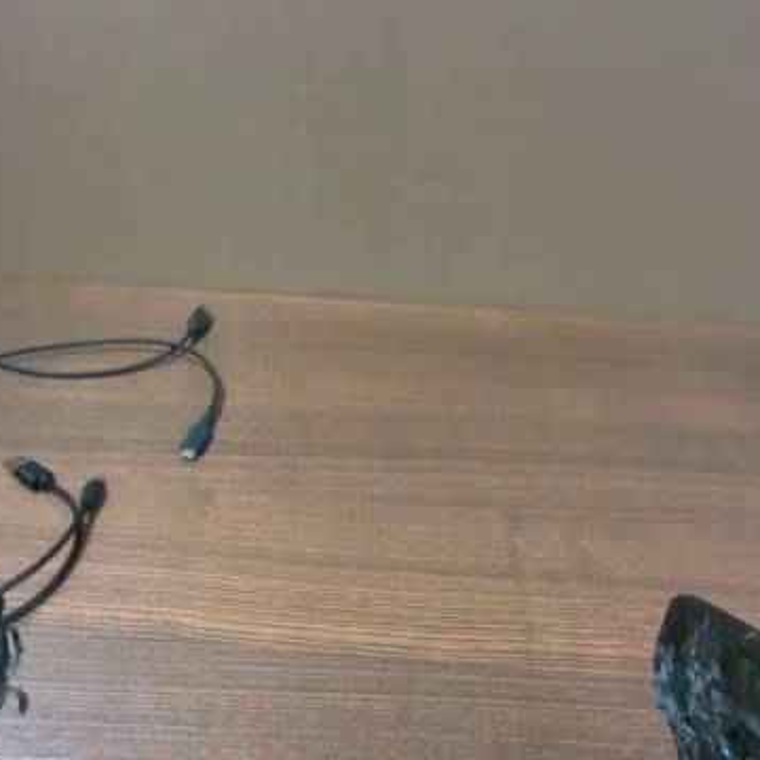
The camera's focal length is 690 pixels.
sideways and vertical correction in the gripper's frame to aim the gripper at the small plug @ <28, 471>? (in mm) 175 to the left and 142 down
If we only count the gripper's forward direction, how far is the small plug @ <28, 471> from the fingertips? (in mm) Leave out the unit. 251
